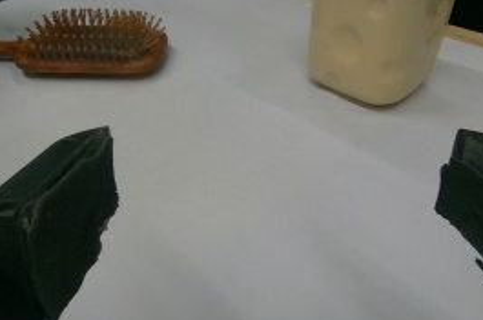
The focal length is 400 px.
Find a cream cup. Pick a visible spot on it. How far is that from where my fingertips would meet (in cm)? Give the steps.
Where the fingertips would meet: at (269, 157), depth ≈ 11.2 cm
Cream cup: at (383, 13), depth ≈ 25.7 cm
Forward = object depth - fingertip depth = 25.7 - 11.2 = 14.5 cm
Right of the fingertips ≈ 8.6 cm
Down from the fingertips ≈ -8.3 cm
Distance = √(forward² + right² + down²) = √(14.5² + 8.6² + (-8.3)²) = 18.8 cm
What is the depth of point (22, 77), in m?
0.346
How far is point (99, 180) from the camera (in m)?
0.082
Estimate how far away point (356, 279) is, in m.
0.183
